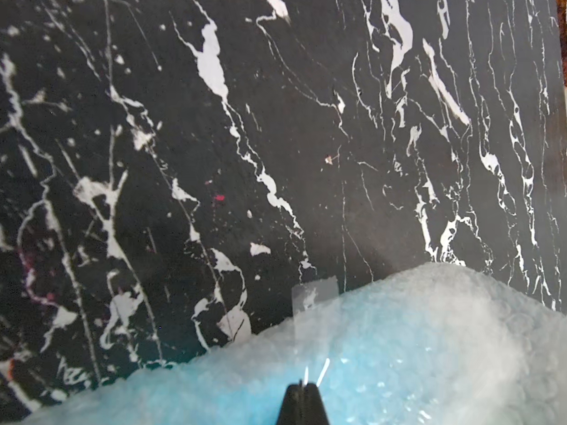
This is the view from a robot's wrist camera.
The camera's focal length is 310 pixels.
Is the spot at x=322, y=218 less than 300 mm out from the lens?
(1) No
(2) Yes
2
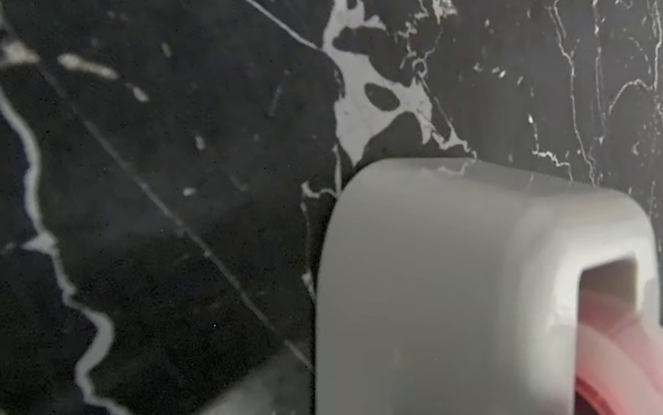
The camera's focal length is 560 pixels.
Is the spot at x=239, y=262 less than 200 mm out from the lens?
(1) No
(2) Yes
2
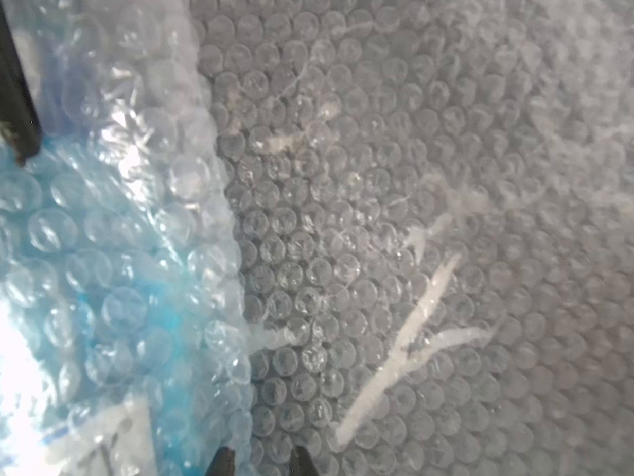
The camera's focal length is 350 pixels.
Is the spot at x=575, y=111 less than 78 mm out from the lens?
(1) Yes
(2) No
2
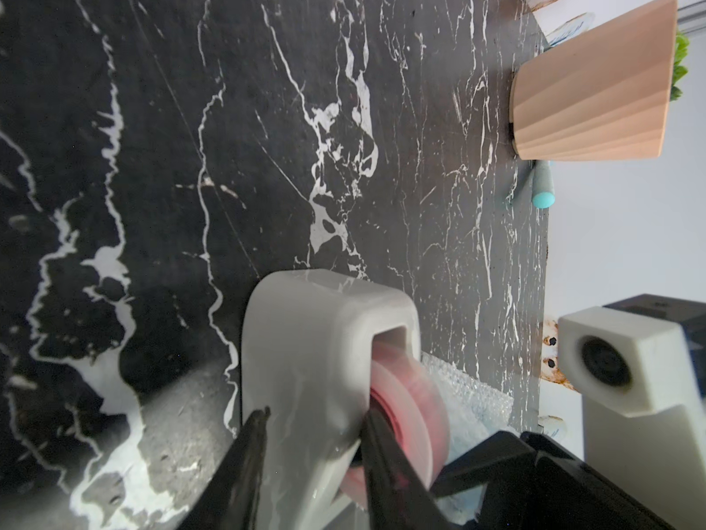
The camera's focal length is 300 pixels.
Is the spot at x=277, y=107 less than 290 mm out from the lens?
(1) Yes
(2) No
1
